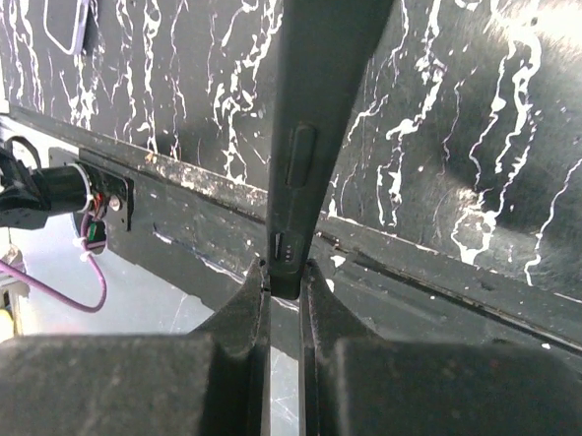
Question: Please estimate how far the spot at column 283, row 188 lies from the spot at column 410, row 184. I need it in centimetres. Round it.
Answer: 21 cm.

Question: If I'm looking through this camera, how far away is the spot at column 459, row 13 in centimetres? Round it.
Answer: 23 cm.

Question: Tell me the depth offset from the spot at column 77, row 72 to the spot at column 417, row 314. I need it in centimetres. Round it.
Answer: -19 cm.

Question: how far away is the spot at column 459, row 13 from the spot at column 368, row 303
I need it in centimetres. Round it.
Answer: 21 cm.

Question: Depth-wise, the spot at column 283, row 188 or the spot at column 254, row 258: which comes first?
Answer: The spot at column 283, row 188.

